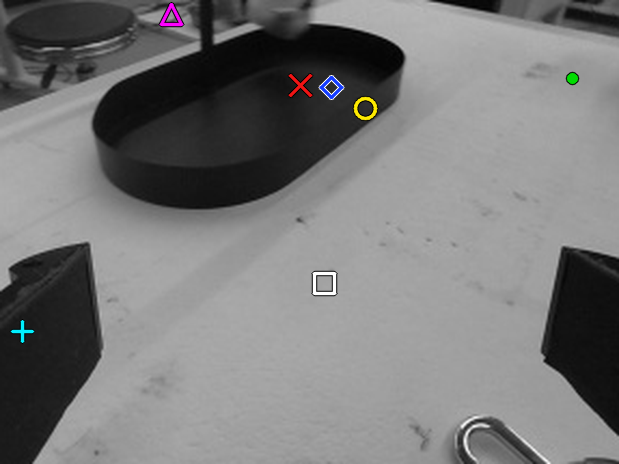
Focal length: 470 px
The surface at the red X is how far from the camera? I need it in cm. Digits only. 42.7
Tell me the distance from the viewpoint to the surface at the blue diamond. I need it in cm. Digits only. 42.5
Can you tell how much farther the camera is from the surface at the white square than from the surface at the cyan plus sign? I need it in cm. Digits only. 17.5
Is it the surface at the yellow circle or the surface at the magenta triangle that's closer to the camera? surface at the yellow circle
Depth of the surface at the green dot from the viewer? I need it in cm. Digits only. 47.3
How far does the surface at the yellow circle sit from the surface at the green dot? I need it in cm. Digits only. 24.8
